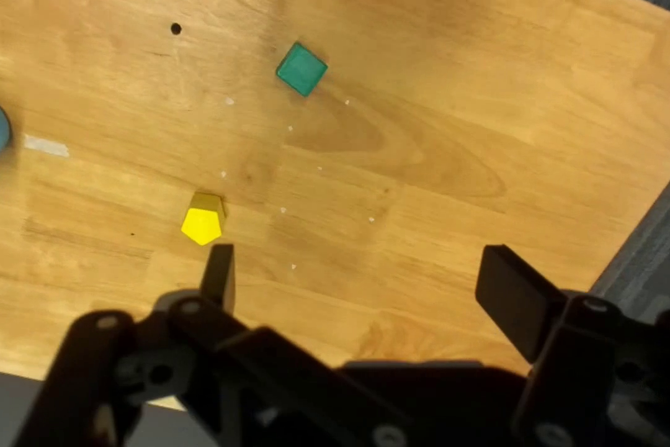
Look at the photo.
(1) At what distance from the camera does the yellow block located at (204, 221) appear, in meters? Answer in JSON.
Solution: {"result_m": 0.463}
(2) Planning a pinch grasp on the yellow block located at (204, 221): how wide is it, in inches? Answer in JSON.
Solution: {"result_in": 1.5}
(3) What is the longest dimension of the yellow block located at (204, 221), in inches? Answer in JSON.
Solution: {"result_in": 2.1}
